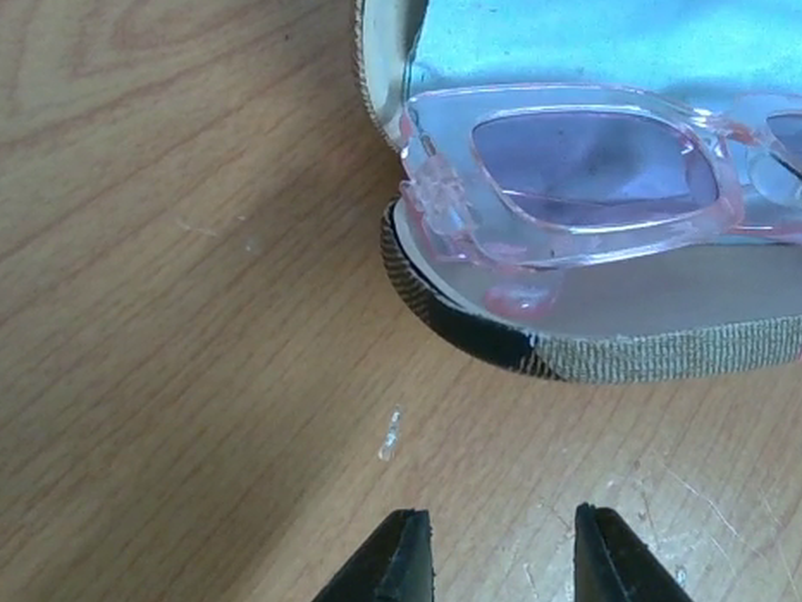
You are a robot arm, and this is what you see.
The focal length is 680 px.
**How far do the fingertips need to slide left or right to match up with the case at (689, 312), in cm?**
Right: 3.0 cm.

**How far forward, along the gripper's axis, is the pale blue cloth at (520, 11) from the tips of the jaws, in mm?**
Around 73 mm.

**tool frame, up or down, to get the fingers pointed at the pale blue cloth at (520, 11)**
Up.

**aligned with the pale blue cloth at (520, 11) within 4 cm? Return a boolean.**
False

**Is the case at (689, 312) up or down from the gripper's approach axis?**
Up.

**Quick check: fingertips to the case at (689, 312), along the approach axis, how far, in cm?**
Around 2.7 cm.

